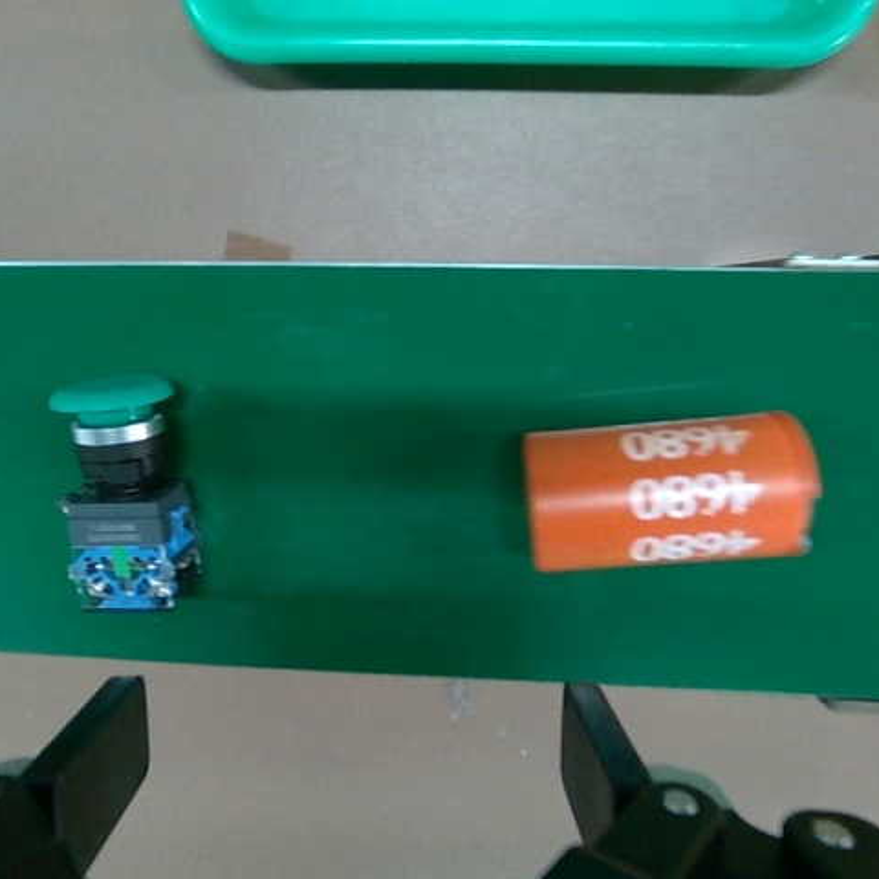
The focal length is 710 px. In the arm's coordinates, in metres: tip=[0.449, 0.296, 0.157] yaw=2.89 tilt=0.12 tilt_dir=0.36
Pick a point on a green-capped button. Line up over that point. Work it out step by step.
Green-capped button: at (116, 401)
Going straight down, the gripper lands at: (399, 561)
Error right in the picture ≈ -0.093 m
Error up in the picture ≈ 0.061 m
Picture right, in the arm's axes = (cos(yaw), sin(yaw)) = (cos(2.89), sin(2.89)) = (-0.969, 0.249)
Picture up, in the arm's axes = (-sin(yaw), cos(yaw)) = (-0.249, -0.969)
Move = error right · picture right + error up · picture up = -0.093 · (-0.969, 0.249) + 0.061 · (-0.249, -0.969) = (0.075, -0.082) m
Target = tip + move = (0.449, 0.296) + (0.075, -0.082) = (0.524, 0.214) m
Distance to move = √(0.075² + (-0.082)²) = 0.111 m
Lined up before the move (within 0.02 m)? 0.111 ≥ 0.02, so no
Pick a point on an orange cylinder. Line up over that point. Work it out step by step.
Orange cylinder: at (702, 489)
Going straight down, the gripper lands at: (399, 561)
Error right in the picture ≈ 0.090 m
Error up in the picture ≈ 0.038 m
Picture right, in the arm's axes = (cos(yaw), sin(yaw)) = (cos(2.89), sin(2.89)) = (-0.969, 0.249)
Picture up, in the arm's axes = (-sin(yaw), cos(yaw)) = (-0.249, -0.969)
Move = error right · picture right + error up · picture up = 0.090 · (-0.969, 0.249) + 0.038 · (-0.249, -0.969) = (-0.097, -0.014) m
Target = tip + move = (0.449, 0.296) + (-0.097, -0.014) = (0.352, 0.282) m
Distance to move = √((-0.097)² + (-0.014)²) = 0.098 m
Lined up before the move (within 0.02 m)? 0.098 ≥ 0.02, so no
